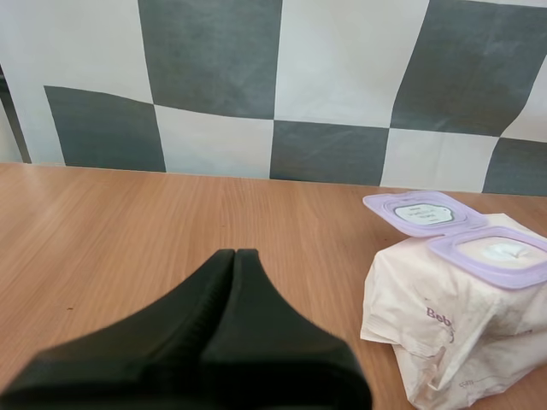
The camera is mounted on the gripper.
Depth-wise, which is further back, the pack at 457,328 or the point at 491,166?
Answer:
The point at 491,166
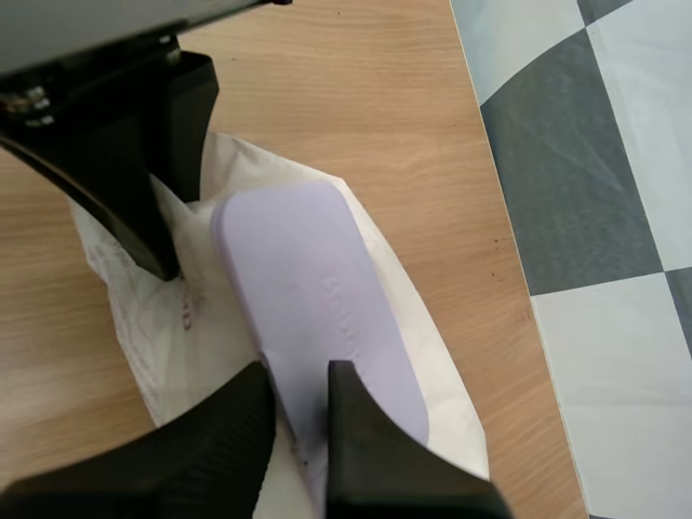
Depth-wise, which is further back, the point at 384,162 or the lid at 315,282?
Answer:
The point at 384,162
